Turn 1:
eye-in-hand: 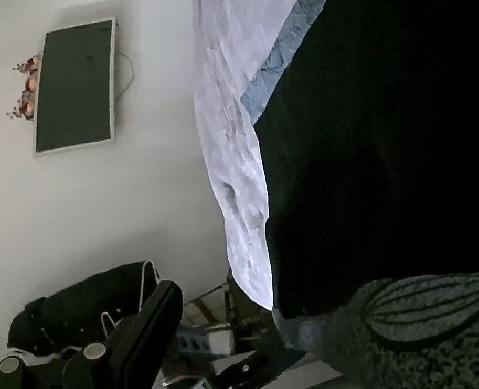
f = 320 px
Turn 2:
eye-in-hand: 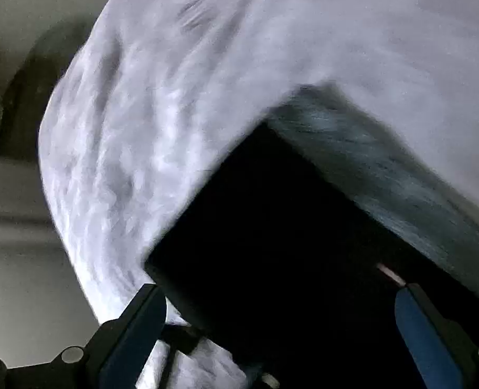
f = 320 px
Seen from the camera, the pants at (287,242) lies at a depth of 0.22 m.
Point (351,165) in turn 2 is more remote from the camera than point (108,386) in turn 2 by 0.13 m.
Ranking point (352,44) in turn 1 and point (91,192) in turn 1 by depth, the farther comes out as point (91,192) in turn 1.
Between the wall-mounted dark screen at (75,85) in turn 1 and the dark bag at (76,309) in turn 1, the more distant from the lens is the wall-mounted dark screen.
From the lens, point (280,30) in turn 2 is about 0.25 m away.
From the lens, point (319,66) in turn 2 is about 0.23 m away.
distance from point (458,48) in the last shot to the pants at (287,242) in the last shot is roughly 0.19 m
